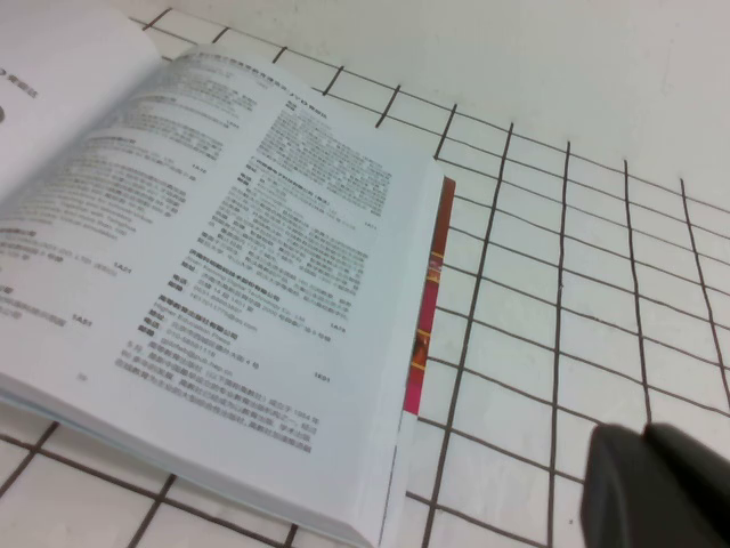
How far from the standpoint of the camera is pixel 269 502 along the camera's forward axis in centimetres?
24.6

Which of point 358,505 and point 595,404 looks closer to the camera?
point 358,505

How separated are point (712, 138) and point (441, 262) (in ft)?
0.914

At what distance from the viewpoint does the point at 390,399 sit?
30.1 cm

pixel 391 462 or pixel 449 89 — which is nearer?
pixel 391 462

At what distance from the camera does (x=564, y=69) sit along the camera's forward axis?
1.706 feet

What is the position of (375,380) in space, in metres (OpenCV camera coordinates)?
(0.006, 0.040, 0.305)

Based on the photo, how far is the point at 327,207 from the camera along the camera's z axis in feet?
1.218

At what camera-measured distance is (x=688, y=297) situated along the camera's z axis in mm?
433

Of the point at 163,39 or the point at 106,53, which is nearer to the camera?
the point at 106,53

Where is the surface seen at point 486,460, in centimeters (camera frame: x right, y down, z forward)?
(5.3, 7.4, 29.9)

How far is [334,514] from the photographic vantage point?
9.83 inches

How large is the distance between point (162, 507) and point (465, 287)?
20.3 cm

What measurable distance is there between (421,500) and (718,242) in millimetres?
336

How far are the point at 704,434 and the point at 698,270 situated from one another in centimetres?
15.1

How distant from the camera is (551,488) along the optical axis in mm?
298

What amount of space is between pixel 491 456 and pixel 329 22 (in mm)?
375

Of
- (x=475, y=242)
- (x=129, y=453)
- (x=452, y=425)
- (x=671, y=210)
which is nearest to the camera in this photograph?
(x=129, y=453)

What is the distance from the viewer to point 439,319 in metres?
0.356

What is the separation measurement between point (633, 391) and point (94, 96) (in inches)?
13.78

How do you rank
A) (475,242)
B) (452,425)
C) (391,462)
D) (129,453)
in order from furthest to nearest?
(475,242), (452,425), (391,462), (129,453)

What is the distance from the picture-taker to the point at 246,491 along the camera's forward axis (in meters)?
0.245

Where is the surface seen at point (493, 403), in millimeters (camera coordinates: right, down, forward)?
(61, 54, 324)
